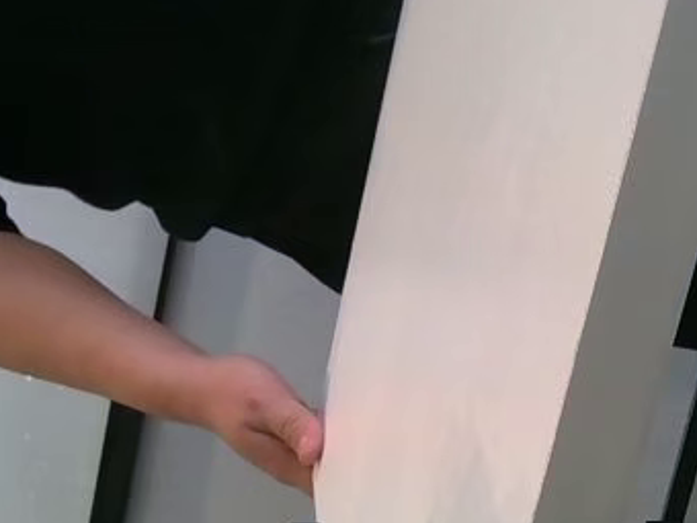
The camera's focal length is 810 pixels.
What's the depth of pixel (x=197, y=277) in this frame?
A) 132.7 cm B) 207.3 cm C) 85.0 cm
Answer: A
What's the depth of the tabletop at (x=544, y=148) in this frame?
A) 16.4 cm B) 23.5 cm
Answer: A
What's the depth of pixel (x=300, y=224) in this frame?
A) 64.8 cm B) 37.0 cm
Answer: A
What's the depth of pixel (x=85, y=296) in this frame?
A) 135.5 cm B) 54.7 cm C) 86.1 cm
Answer: B
What's the depth of pixel (x=585, y=366) in this frame?
A) 41.9 cm B) 12.8 cm C) 23.1 cm D) 76.0 cm
Answer: B
